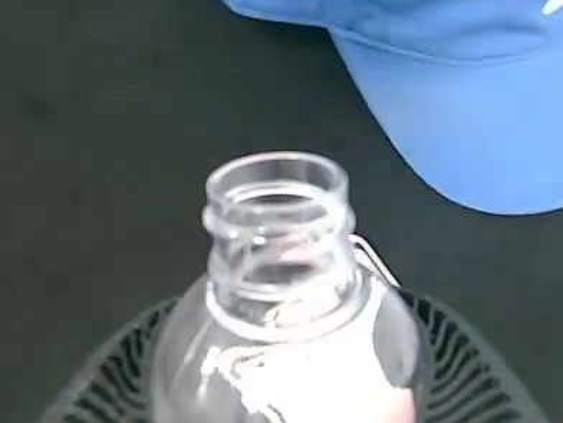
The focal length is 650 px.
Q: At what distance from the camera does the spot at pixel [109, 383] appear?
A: 104 mm.
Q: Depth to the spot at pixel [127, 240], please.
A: 256 mm.
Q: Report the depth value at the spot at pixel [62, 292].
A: 249 mm.
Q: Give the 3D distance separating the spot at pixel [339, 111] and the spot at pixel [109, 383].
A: 197 mm.
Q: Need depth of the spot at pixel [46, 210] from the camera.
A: 251 mm.
